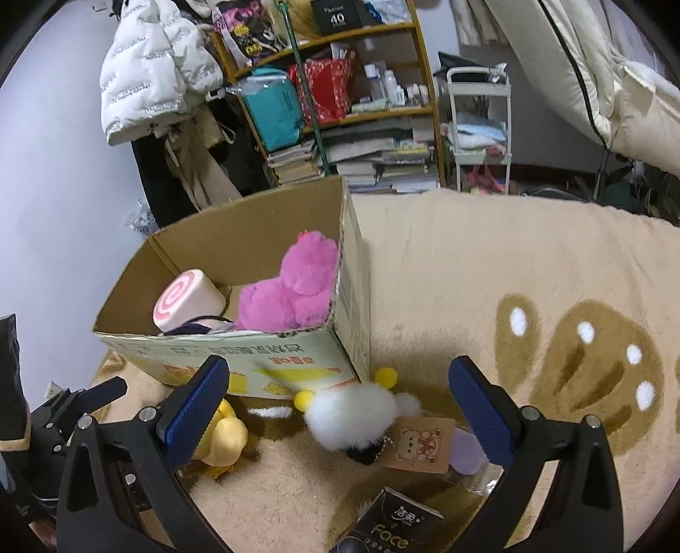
Of the white fluffy toy at x=349, y=413 and the point at x=287, y=111, the more distant from the viewpoint is the point at x=287, y=111.
Between the point at x=419, y=340 and the point at x=138, y=212, the object deeper in the scene is the point at x=138, y=212.
Between the point at x=444, y=220 and the point at x=464, y=186, the nearer to the camera turns out to be the point at x=444, y=220.
Of the point at x=374, y=178 and the point at x=203, y=250, the one sitting further away is the point at x=374, y=178.
The distance separating the point at x=374, y=178 and the white fluffy toy at x=349, y=413 is roughly 38.5 inches.
